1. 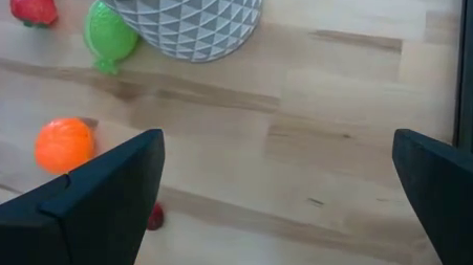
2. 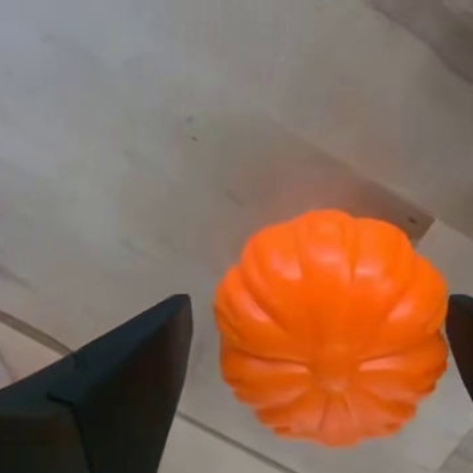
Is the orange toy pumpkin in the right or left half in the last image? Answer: right
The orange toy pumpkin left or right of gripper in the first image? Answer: left
